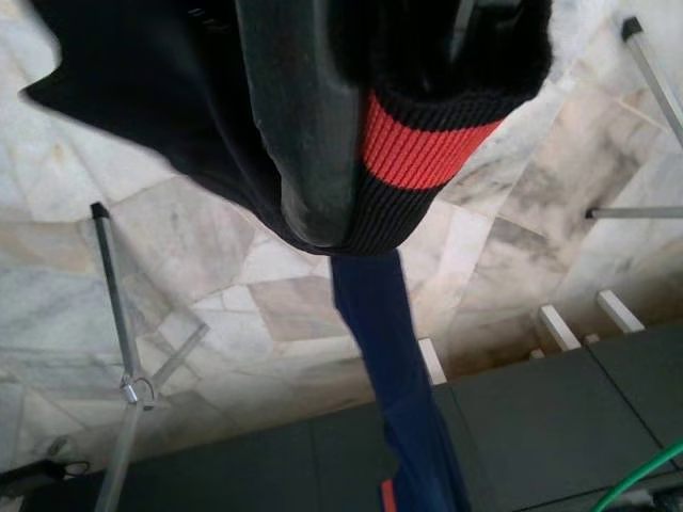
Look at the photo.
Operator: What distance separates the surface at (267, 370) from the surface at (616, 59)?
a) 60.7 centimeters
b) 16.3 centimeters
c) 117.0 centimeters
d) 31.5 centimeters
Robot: c
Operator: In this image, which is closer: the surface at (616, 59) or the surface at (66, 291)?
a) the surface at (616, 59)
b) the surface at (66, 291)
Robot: a
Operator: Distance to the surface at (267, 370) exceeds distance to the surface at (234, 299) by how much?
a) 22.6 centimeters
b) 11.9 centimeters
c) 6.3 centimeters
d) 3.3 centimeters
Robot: a
